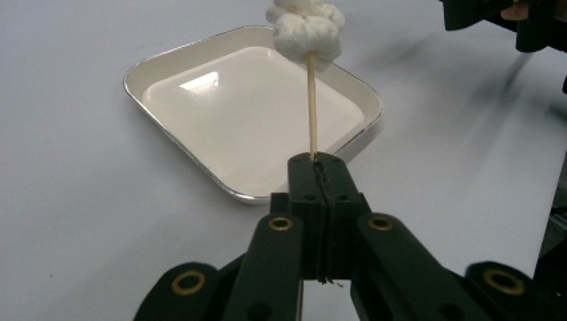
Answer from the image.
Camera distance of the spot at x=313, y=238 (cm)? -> About 7.9 centimetres from the camera.
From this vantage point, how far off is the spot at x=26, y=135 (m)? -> Roughly 0.175 metres from the viewpoint.
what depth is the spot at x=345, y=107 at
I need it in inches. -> Maybe 9.4 inches.
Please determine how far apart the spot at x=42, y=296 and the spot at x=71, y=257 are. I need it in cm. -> 1.8 centimetres or so.
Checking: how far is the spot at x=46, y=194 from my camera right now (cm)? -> Its depth is about 15.4 centimetres.
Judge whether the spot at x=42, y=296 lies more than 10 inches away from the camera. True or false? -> False
